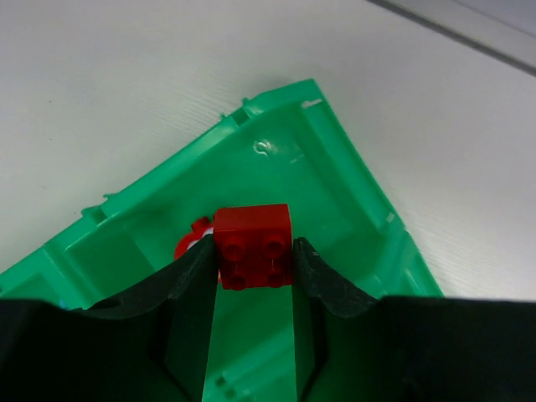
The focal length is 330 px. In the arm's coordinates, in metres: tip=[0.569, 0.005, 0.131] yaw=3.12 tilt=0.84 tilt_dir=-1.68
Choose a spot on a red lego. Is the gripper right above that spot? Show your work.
Red lego: pixel (252, 234)
Spot straight below the gripper: (252, 243)
Gap right in the picture ≈ -0.001 m
Gap up in the picture ≈ 0.006 m
Picture right, in the arm's axes = (cos(yaw), sin(yaw)) = (cos(3.12), sin(3.12)) = (-1.000, 0.022)
Picture up, in the arm's axes = (-sin(yaw), cos(yaw)) = (-0.022, -1.000)
Move = gap right * picture right + gap up * picture up = -0.001 * (-1.000, 0.022) + 0.006 * (-0.022, -1.000) = (0.001, -0.006) m
Goal = tip + move = (0.569, 0.005) + (0.001, -0.006) = (0.570, -0.001) m
Distance to move = sqrt(0.001^2 + (-0.006)^2) = 0.006 m
Lined up (within 0.02 m)? 0.006 < 0.02, so yes
